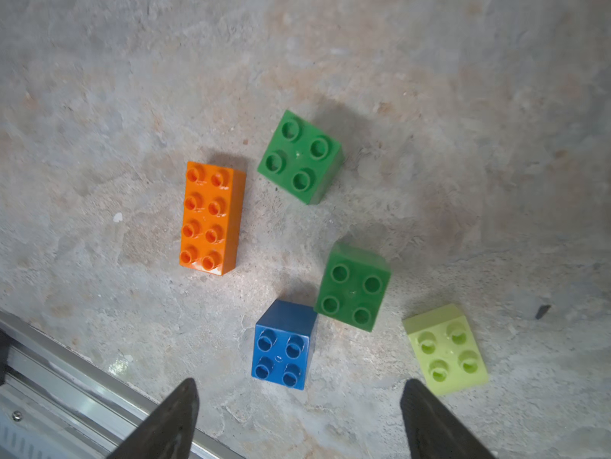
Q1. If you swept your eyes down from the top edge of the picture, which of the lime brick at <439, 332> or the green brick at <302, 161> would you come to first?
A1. The green brick

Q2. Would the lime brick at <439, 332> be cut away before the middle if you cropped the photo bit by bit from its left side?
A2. No

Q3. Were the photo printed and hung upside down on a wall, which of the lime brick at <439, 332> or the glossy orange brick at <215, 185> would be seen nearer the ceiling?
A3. The lime brick

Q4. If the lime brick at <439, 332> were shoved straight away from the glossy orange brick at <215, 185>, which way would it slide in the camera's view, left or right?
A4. Right

